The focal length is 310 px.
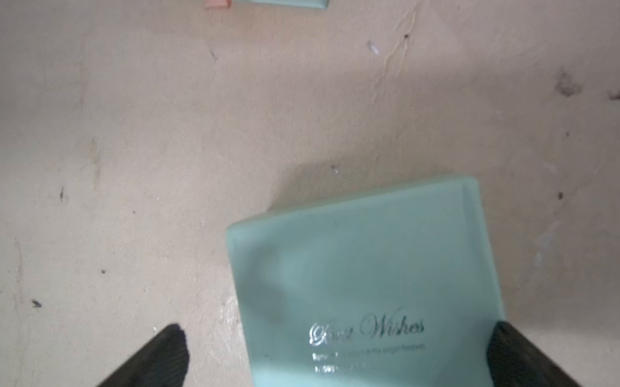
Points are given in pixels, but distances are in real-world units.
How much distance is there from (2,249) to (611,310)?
324 mm

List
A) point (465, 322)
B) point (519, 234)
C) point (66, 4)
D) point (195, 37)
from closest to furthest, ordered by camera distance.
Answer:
point (465, 322) < point (519, 234) < point (195, 37) < point (66, 4)

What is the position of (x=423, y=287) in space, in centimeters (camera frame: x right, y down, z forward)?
(3.9, 3.0, 10.4)

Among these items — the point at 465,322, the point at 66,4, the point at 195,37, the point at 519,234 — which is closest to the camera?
the point at 465,322

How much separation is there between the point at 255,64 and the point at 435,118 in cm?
8.8

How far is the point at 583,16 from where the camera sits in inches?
4.29

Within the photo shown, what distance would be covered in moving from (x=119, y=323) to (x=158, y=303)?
1.17 inches

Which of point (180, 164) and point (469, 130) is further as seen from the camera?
point (180, 164)

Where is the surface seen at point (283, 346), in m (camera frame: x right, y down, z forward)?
(-0.009, 0.052, 0.119)

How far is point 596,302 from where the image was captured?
0.118 metres

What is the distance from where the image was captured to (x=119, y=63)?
0.173 m

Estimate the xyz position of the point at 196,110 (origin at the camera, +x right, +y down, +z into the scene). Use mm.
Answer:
(-58, -40, 162)

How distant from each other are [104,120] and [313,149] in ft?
0.399

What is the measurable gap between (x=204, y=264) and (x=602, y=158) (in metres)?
0.185

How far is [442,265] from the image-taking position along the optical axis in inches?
4.02

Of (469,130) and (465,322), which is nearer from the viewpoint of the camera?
(465,322)

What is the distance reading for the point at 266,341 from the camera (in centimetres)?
12.1

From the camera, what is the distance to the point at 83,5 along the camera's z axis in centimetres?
17.7

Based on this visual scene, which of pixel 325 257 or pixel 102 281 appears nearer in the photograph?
pixel 325 257

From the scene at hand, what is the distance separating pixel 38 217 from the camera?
0.199 m

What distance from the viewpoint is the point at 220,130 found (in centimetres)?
15.9

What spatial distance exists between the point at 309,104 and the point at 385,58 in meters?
0.039

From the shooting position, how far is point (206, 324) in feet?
0.563
